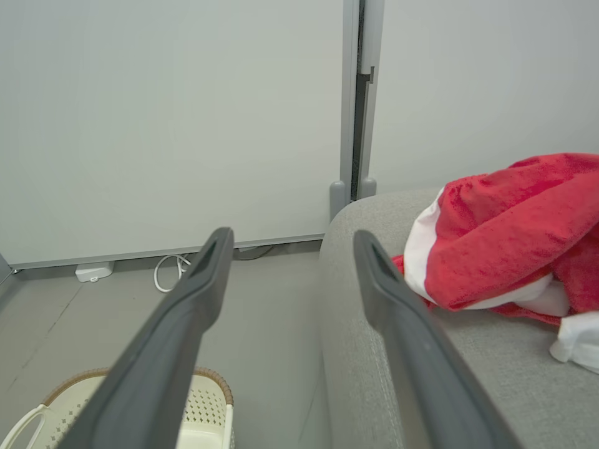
- How far back from the lens is the spot at pixel x=365, y=370? Reply in plain English.
- In this image, the depth of the spot at pixel x=365, y=370 is roughly 28.1 cm.
- In this picture, how far from the camera is the spot at pixel x=345, y=399? Reply in plain English.
- The z-distance from the camera to the spot at pixel x=345, y=399 is 30.1 cm.
- Distance, the spot at pixel x=51, y=410 to the spot at pixel x=551, y=413? Reply in plain English.
- Taking depth into account, the spot at pixel x=51, y=410 and the spot at pixel x=551, y=413 are 61.0 cm apart.
- How far off is the spot at pixel x=551, y=413 from whoever took this picture? Reply in plain English.
- The scene depth at the spot at pixel x=551, y=413 is 20.3 cm.
- Of the spot at pixel x=51, y=410 and the spot at pixel x=501, y=60, which lies nearer to the camera? Reply in plain English.
- From the camera's viewpoint, the closer of the spot at pixel x=51, y=410 and the spot at pixel x=501, y=60 is the spot at pixel x=51, y=410.
